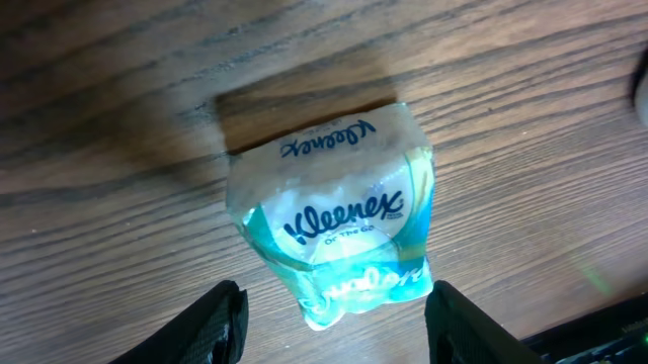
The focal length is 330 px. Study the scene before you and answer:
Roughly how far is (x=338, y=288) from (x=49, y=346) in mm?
128

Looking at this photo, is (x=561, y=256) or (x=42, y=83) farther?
(x=561, y=256)

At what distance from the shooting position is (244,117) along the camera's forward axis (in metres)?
0.09

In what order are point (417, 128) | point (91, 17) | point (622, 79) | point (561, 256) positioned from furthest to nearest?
1. point (561, 256)
2. point (622, 79)
3. point (417, 128)
4. point (91, 17)

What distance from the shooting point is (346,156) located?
0.08 metres

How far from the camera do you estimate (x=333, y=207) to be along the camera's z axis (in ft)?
0.25

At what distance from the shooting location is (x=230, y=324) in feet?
0.27

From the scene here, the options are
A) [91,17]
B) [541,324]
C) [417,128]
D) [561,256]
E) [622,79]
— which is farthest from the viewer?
[541,324]

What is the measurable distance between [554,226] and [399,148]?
0.517 ft

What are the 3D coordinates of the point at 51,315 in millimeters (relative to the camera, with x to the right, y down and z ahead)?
(-101, 49, 120)

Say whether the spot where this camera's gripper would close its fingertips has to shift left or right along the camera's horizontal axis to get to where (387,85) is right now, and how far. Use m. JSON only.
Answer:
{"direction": "right", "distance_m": 0.018}

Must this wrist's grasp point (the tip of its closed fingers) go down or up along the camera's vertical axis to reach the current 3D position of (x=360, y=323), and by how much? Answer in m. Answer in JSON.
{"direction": "down", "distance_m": 0.053}

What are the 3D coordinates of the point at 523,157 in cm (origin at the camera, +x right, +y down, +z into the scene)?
(8.0, -1.0, 13.2)

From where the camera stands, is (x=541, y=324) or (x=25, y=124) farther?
(x=541, y=324)

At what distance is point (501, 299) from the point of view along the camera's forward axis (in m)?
0.25

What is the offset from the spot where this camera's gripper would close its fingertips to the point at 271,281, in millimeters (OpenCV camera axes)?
(-23, 10, 50)

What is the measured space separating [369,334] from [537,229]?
122mm

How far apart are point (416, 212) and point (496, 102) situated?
5.5cm

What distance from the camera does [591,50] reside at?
10.4cm

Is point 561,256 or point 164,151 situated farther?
point 561,256

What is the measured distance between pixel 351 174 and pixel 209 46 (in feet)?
0.14

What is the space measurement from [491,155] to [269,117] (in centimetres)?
8.7

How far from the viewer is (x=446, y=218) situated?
0.15 m

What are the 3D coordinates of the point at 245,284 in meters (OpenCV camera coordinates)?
(-0.034, 0.044, 0.141)

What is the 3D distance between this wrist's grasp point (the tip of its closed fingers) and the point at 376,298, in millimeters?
16

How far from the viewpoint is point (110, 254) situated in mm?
108

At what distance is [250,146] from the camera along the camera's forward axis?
0.09 metres
